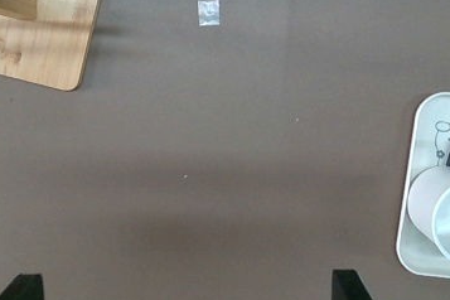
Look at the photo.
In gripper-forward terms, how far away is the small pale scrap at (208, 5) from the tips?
41.3 centimeters
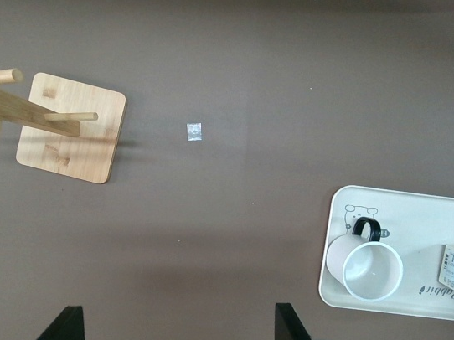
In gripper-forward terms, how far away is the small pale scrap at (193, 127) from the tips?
41.2 centimeters
